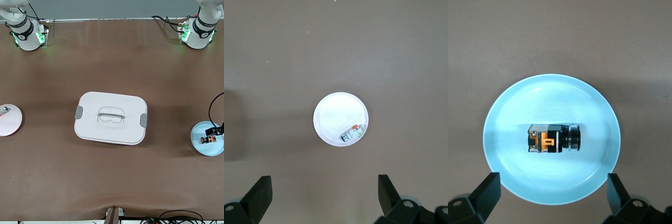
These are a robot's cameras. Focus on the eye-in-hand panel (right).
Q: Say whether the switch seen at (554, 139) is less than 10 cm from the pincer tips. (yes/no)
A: yes
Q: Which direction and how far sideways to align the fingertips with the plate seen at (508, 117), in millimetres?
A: 69 mm left
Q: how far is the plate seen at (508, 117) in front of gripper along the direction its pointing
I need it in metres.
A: 0.091 m
